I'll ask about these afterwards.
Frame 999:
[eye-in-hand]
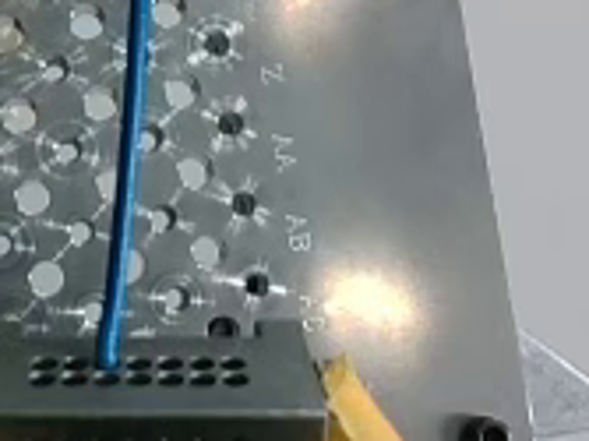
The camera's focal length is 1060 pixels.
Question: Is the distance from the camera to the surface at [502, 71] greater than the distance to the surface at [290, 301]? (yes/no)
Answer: Yes

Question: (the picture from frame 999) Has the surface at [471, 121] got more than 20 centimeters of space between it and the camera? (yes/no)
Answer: Yes

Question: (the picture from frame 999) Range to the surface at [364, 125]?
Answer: About 27.0 centimeters

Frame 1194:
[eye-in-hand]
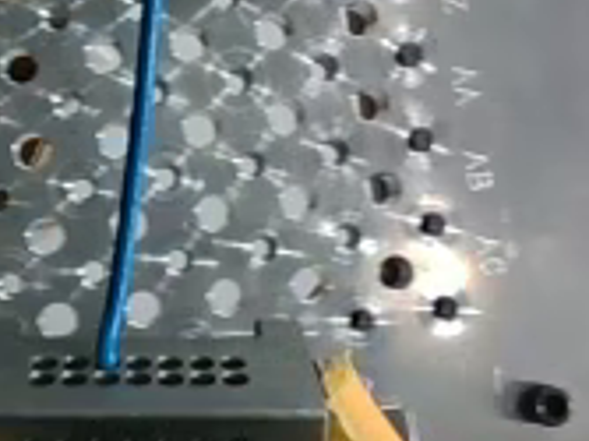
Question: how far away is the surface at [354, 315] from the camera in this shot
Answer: About 25.7 centimeters

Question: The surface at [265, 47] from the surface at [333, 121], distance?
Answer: About 2.3 centimeters

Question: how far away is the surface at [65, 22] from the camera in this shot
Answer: About 24.4 centimeters

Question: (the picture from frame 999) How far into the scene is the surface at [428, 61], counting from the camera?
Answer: About 27.5 centimeters

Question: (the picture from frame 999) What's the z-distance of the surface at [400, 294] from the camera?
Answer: About 27.0 centimeters

